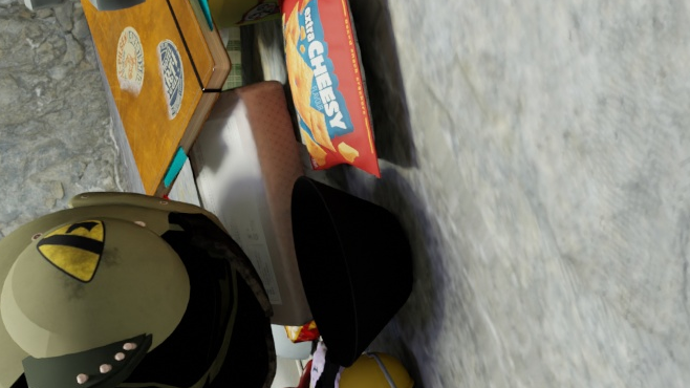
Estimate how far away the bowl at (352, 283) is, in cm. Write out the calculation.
Edge pixels: (303, 177), (348, 366)
Real size ≈ 12.4 cm
Size in the image = √((348 − 303)² + (366 − 177)²) = 194 px
Focal length ≈ 960 px
Depth = focal length × real size ÷ size in the image = 960 × 12.4 ÷ 194 = 61.4 cm
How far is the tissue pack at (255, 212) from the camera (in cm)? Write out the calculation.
Edge pixels: (229, 90), (288, 325)
Real size ≈ 18.4 cm
Size in the image = √((288 − 229)² + (325 − 90)²) = 242 px
Depth = focal length × real size ÷ size in the image = 960 × 18.4 ÷ 242 = 73.0 cm
